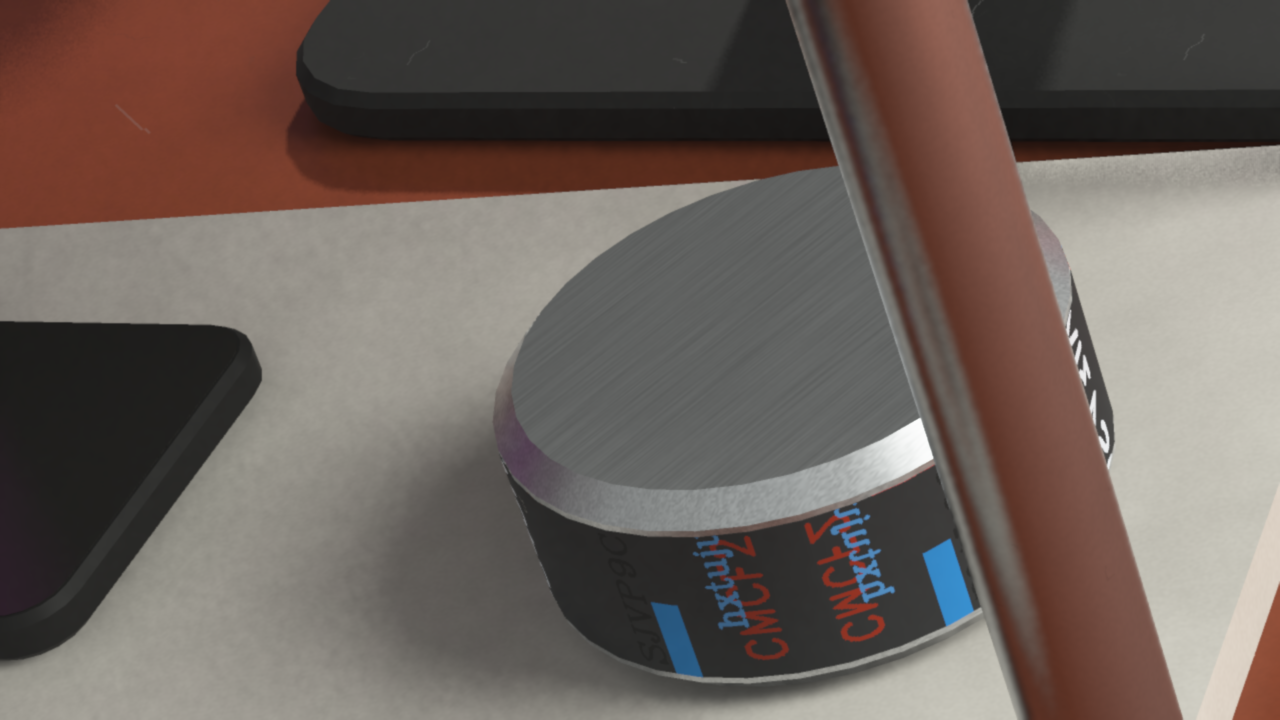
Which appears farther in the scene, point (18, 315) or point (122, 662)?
point (18, 315)

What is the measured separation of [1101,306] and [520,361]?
9.2 centimetres

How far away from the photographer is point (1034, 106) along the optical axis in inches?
34.00

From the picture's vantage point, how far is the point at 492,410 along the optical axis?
0.83 m

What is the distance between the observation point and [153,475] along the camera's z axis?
0.83 meters

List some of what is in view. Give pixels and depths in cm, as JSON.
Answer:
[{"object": "can", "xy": [742, 446], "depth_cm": 74.2}]

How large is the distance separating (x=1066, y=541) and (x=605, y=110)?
0.842 ft

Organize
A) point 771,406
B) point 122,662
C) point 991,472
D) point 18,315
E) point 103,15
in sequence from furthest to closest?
point 103,15 > point 18,315 > point 122,662 > point 771,406 > point 991,472

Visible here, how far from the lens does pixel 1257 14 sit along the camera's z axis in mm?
863

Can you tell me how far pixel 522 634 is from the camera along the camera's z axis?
0.78m

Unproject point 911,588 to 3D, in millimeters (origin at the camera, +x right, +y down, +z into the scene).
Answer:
(37, 31, 742)

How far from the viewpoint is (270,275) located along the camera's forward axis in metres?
0.89

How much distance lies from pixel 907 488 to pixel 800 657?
30 mm

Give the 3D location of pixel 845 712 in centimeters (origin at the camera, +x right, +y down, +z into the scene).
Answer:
(2.8, 4.9, 74.6)

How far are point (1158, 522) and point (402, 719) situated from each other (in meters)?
0.11

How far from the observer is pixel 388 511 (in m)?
0.82

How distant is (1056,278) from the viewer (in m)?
0.76

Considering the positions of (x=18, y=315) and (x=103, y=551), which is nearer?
(x=103, y=551)
